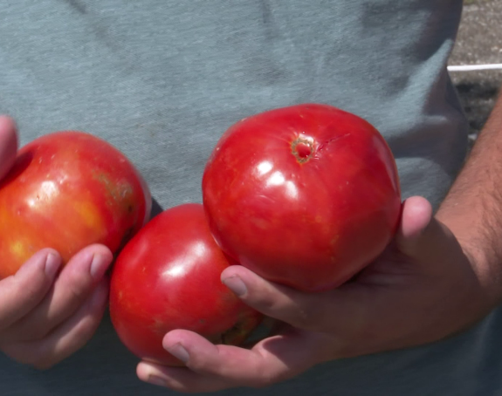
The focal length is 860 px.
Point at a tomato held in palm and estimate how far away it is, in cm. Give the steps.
Position in the image: (302, 194)
Opposite edges: (202, 182), (400, 208)
Size in pixels = √((400 − 202)² + (208 − 182)²) = 200 px
Actual size ≈ 11.2 cm
Distance = focal length × actual size ÷ size in pixels = 860 × 11.2 ÷ 200 = 48.2 cm
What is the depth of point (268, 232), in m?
0.474
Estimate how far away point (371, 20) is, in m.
0.601
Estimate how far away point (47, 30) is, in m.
0.594
